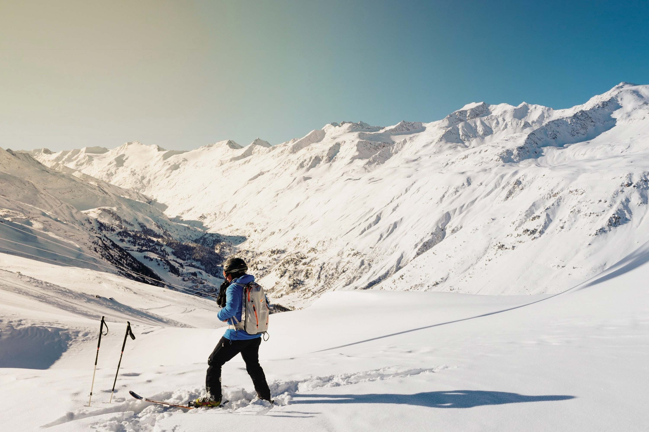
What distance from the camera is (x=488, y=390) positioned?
5.05m

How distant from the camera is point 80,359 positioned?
14.1 meters

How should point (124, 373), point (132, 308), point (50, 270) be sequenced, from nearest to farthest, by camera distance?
point (124, 373), point (132, 308), point (50, 270)

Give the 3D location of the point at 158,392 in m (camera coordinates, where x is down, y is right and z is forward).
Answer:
(3.17, -2.98, 5.64)

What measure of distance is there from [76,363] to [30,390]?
10.2 metres

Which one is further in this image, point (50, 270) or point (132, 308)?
point (50, 270)

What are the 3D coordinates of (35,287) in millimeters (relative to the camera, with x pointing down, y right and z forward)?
(6009, -24208, 26375)

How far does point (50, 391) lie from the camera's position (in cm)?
558

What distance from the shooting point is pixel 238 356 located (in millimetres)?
10992

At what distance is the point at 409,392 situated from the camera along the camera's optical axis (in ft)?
17.1

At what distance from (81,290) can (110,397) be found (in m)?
37.7

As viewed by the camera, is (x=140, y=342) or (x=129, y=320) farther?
(x=129, y=320)

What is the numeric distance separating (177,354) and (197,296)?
3247 cm

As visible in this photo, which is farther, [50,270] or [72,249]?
[72,249]

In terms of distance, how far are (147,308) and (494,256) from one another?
72.1 m

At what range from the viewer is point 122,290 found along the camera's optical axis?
39.8 metres

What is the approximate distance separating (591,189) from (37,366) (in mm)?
103682

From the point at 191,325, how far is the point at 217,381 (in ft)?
97.4

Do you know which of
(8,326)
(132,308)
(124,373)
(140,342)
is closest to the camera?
(124,373)

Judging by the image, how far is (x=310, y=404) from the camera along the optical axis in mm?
5070

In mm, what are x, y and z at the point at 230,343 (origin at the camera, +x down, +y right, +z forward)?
(2271, -1658, 5578)

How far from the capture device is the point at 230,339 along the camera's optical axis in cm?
557

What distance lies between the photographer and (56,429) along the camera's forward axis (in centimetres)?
396
